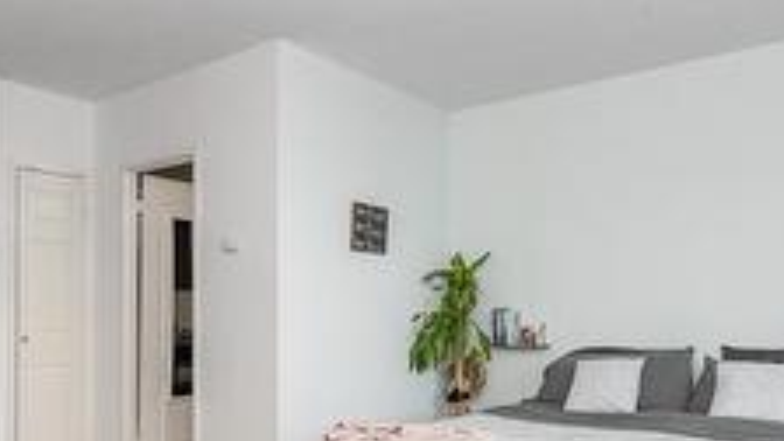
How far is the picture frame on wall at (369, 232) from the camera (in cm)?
434.4
